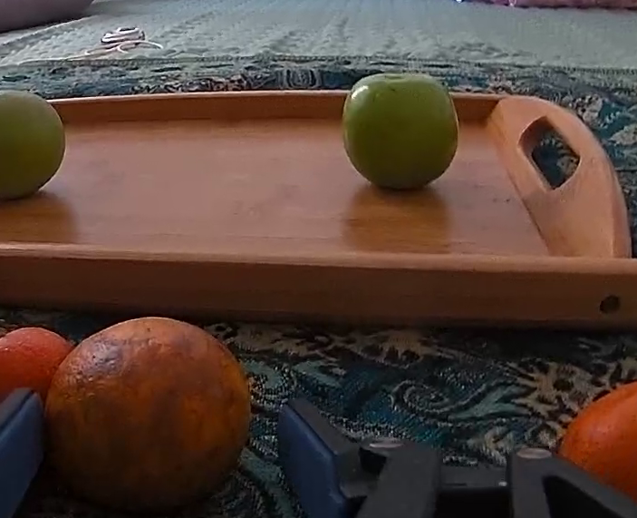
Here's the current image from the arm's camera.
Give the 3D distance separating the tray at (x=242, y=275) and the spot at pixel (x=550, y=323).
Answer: roughly 10.8 centimeters
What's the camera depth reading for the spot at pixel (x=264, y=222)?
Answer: roughly 29.5 centimeters
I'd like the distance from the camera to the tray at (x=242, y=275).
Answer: roughly 22.4 centimeters
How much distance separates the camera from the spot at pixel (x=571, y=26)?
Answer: roughly 97.9 centimeters
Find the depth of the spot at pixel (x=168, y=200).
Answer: roughly 32.1 centimeters
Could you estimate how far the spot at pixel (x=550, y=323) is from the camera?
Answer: roughly 22.4 centimeters
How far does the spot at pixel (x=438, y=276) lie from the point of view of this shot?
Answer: roughly 21.9 centimeters
